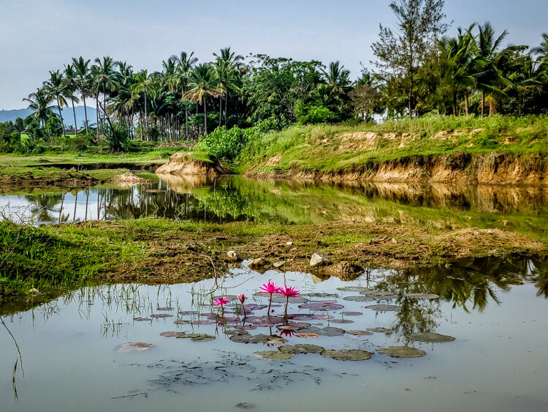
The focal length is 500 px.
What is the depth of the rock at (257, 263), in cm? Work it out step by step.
Opposite edges: (247, 265), (267, 261)
Physical size ≈ 33.3 cm
Size in pixels = sqrt((267 - 247)^2 + (265 - 261)^2) = 20 px
Depth = focal length * physical size / size in pixels = 500 * 33.3 / 20 = 832.5 cm
